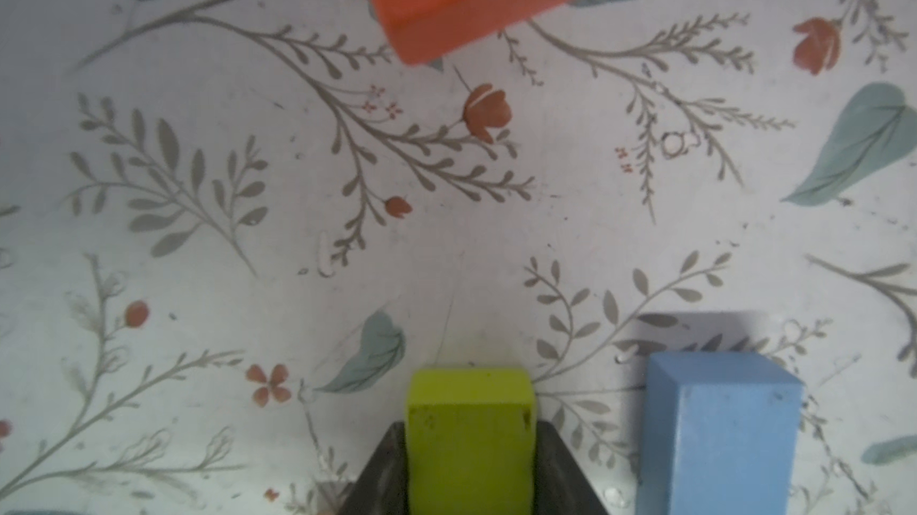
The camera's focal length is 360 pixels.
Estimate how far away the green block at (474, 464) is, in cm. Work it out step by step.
True size ≈ 2.8 cm
Edge pixels: (408, 464), (533, 464)
Size in the image = 533 − 408 = 125 px
Depth = focal length × true size ÷ size in the image = 360 × 2.8 ÷ 125 = 8.1 cm
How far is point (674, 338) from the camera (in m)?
0.095
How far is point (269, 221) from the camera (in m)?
0.092
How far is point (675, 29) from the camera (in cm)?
8.4
